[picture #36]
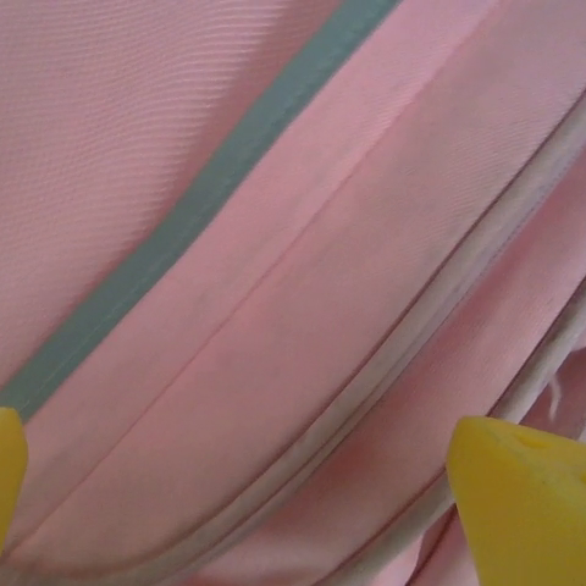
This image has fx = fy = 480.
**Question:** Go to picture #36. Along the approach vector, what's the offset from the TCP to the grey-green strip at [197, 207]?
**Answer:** 3.6 centimetres

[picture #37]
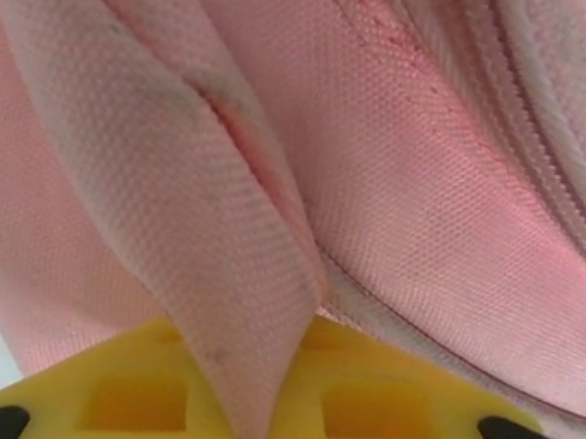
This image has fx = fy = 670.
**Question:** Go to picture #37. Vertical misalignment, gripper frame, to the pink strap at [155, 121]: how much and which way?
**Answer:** 4.3 centimetres up

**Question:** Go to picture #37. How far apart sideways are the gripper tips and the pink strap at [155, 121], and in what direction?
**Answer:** 1.1 centimetres to the left

